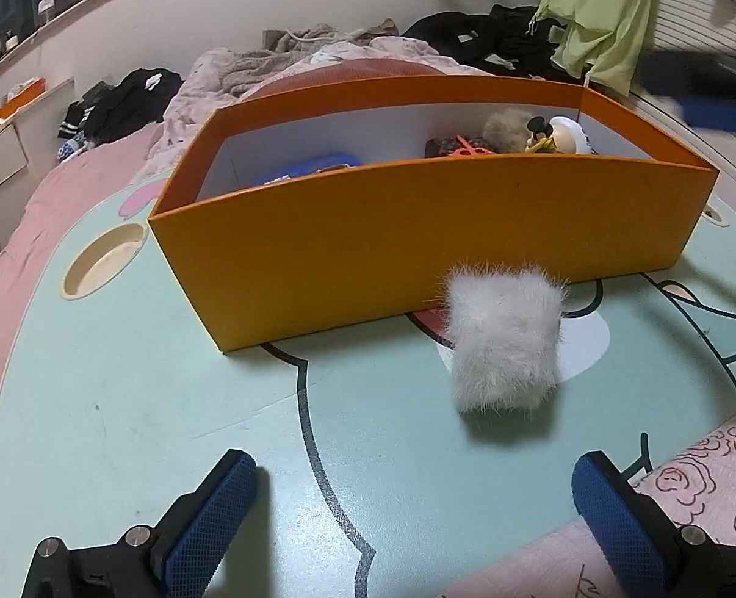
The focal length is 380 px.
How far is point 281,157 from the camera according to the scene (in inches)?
8.30

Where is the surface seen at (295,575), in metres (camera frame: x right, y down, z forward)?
(-0.024, 0.081, 0.088)

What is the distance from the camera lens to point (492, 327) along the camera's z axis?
0.334 ft

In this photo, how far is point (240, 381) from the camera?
0.138 meters

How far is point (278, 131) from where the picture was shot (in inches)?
7.91

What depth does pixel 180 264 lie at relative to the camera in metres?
0.115

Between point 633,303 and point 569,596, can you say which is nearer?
point 569,596

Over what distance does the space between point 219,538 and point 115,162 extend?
1.051 m

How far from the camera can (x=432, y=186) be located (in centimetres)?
11.2

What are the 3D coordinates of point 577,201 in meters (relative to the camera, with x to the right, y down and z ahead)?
(0.078, -0.040, 0.123)

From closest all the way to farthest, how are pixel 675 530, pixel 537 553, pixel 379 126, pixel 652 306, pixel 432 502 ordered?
1. pixel 675 530
2. pixel 537 553
3. pixel 432 502
4. pixel 652 306
5. pixel 379 126

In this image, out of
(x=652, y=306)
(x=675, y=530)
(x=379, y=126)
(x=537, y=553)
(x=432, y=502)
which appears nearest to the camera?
(x=675, y=530)

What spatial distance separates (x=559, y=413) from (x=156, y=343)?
0.175 metres

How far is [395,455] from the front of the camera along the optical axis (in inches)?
4.48

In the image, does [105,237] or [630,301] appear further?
[105,237]

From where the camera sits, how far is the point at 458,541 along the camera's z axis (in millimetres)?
92

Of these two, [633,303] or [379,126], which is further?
[379,126]

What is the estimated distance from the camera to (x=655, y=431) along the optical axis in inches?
4.15

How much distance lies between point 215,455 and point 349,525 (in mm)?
54

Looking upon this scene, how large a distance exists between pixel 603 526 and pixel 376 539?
0.067m

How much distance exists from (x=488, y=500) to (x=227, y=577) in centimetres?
8.8

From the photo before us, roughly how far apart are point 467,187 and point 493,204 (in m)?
0.013

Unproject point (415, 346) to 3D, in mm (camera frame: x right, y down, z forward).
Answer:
(19, 18, 144)
